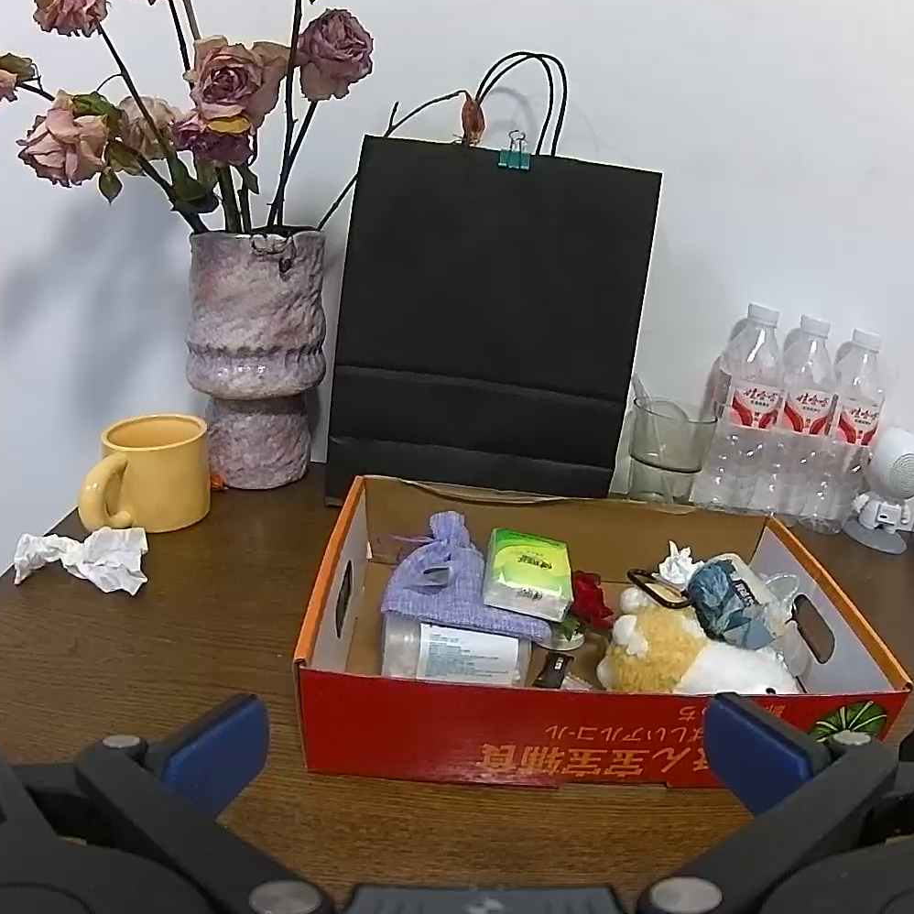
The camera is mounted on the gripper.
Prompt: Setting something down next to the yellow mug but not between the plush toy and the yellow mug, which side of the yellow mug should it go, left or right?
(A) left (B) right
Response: (A) left

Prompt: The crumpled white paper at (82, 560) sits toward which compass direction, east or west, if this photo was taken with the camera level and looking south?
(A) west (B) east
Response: (B) east

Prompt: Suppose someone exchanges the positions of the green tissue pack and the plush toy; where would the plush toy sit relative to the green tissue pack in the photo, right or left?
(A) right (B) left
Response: (B) left

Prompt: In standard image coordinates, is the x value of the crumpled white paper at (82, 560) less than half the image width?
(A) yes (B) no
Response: (A) yes

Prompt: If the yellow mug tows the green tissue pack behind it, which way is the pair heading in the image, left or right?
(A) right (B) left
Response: (B) left

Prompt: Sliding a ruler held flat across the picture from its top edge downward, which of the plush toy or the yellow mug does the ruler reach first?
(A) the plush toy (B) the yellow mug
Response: (B) the yellow mug

